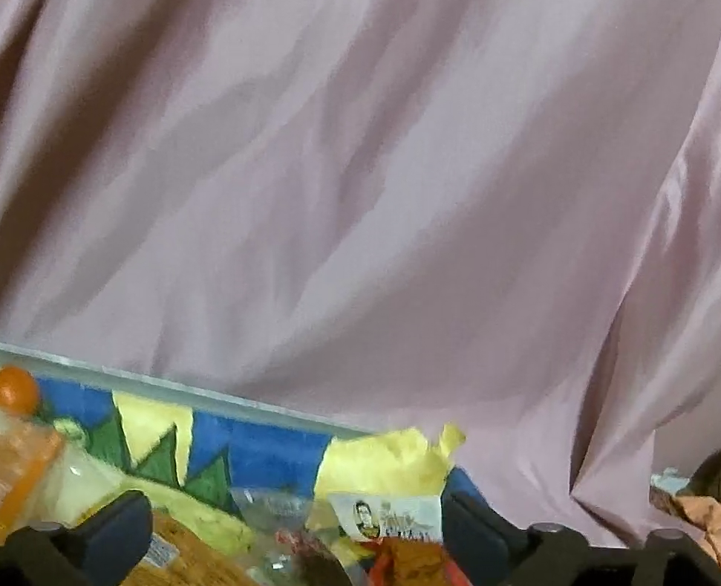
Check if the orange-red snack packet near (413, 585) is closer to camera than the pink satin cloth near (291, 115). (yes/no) Yes
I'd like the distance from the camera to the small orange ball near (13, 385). 273mm
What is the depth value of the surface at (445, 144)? 358mm
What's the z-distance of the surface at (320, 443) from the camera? 370mm
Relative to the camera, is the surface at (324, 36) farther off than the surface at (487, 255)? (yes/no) No
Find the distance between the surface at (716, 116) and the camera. 492mm
